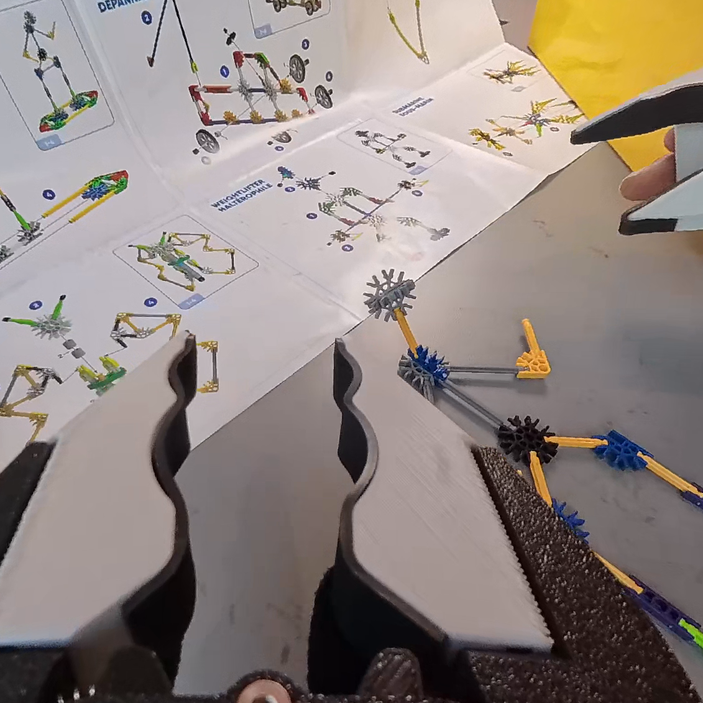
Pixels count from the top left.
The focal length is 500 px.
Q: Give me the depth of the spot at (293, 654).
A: 15.4 cm
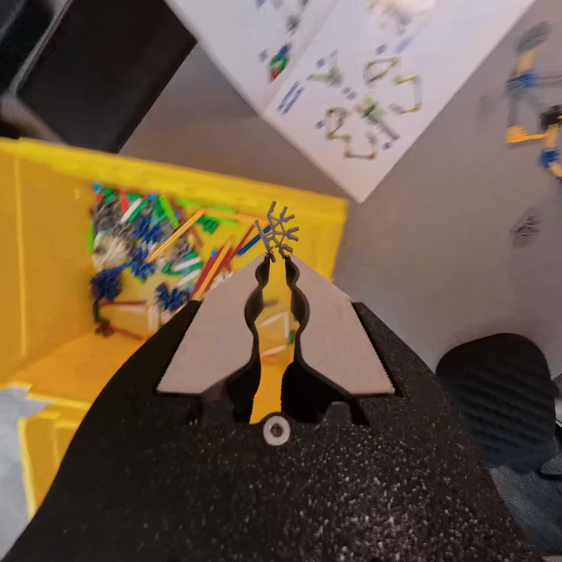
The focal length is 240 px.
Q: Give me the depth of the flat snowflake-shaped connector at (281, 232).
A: 14.2 cm
